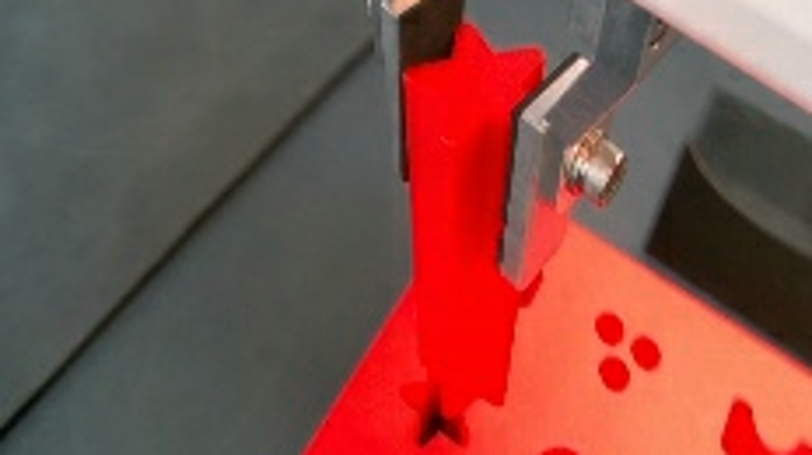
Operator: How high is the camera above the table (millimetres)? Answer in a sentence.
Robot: The lens's height over the table is 288mm.
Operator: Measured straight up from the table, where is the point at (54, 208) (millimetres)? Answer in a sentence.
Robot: The point at (54, 208) is 49mm above the table.
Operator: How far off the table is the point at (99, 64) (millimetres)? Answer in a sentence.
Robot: Relative to the table, the height of the point at (99, 64) is 77mm.
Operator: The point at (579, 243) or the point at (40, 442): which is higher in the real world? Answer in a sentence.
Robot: The one that's higher is the point at (579, 243).
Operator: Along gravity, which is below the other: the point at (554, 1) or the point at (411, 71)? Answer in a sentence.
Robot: The one that's lower is the point at (554, 1).
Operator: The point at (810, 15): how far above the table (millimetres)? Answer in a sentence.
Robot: The point at (810, 15) is 253mm above the table.
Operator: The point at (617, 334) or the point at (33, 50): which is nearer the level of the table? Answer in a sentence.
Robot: Of the point at (617, 334) and the point at (33, 50), the point at (617, 334) is lower.
